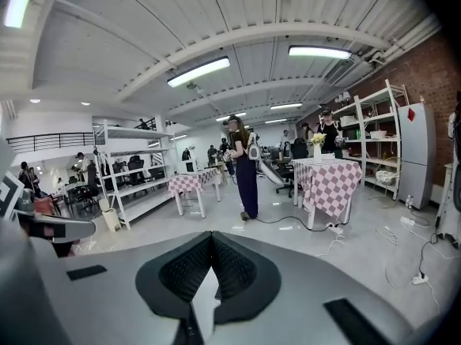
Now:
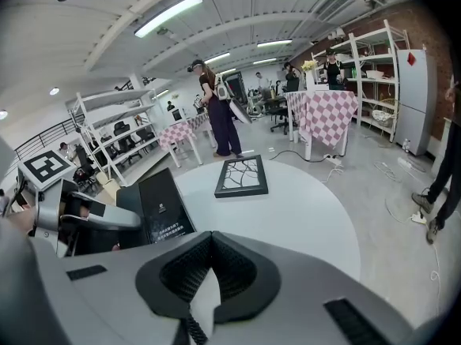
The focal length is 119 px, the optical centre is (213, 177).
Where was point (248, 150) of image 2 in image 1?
hidden
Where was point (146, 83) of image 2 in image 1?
[168, 124]
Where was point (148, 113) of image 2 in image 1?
[163, 154]
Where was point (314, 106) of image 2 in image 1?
[319, 179]
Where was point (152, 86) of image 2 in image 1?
[172, 129]
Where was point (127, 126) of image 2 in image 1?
[142, 162]
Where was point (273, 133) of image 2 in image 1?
[278, 195]
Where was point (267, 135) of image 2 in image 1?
[272, 196]
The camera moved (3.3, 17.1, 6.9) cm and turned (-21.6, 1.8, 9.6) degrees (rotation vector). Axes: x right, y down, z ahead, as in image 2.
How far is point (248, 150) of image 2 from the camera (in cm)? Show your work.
Same point in image 1: hidden, so can't triangulate
Estimated depth ≈ 194.4 cm
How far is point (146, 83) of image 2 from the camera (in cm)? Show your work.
Same point in image 1: (168, 124)
Lens distortion: too large to triangulate
Estimated depth ≈ 463.9 cm
